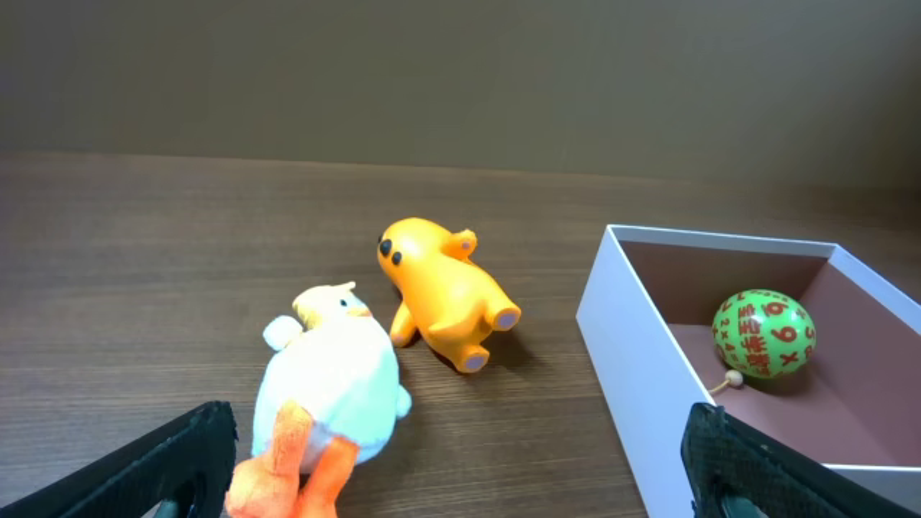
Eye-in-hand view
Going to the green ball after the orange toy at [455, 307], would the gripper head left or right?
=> Right.
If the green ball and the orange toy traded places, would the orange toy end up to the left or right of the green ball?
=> Right.
